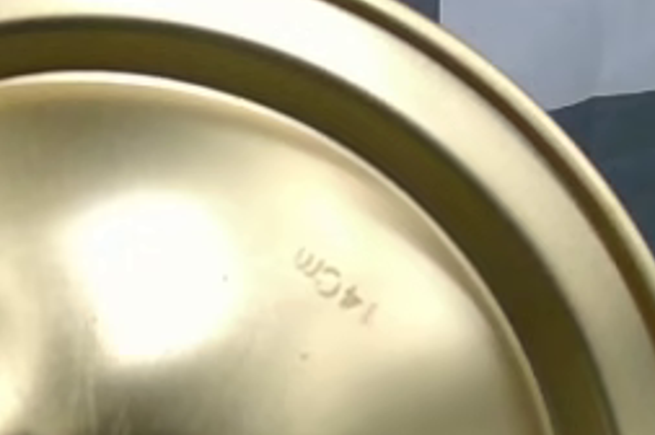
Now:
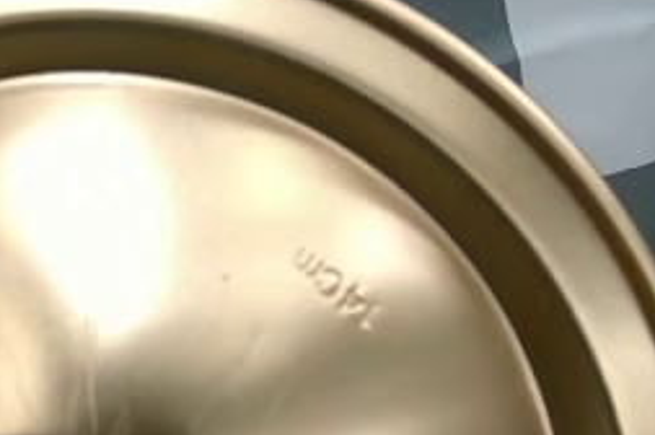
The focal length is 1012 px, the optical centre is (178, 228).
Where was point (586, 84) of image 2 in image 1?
[510, 12]
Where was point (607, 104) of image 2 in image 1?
[529, 38]
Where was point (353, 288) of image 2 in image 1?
moved
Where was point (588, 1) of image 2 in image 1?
out of view
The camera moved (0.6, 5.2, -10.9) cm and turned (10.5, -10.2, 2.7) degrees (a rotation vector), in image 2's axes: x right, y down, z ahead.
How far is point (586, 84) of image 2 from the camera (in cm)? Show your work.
Match in image 1: (510, 12)
Lens distortion: small
Corrected for the turn = (510, 12) rotated by (-10.5, 10.2, -2.7) degrees = (706, 171)
Shift in x = 706 - 586 = 120 px
Pixels from centre = 706 - 178 = 528 px
Depth = (focal length * move right - pixels from centre * move ahead) / shift = (1012 * 0.6 - 528 * (-10.9)) / 120 = (607.2 - (-5755.2)) / 120 = 6362.4 / 120 = 53.0 cm
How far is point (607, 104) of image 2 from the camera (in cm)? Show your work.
Match in image 1: (529, 38)
Lens distortion: small
Corrected for the turn = (529, 38) rotated by (-10.5, 10.2, -2.7) degrees = (731, 197)
Shift in x = 731 - 607 = 124 px
Pixels from centre = 731 - 178 = 553 px
Depth = (focal length * move right - pixels from centre * move ahead) / shift = (1012 * 0.6 - 553 * (-10.9)) / 124 = (607.2 - (-6027.7)) / 124 = 6634.9 / 124 = 53.5 cm
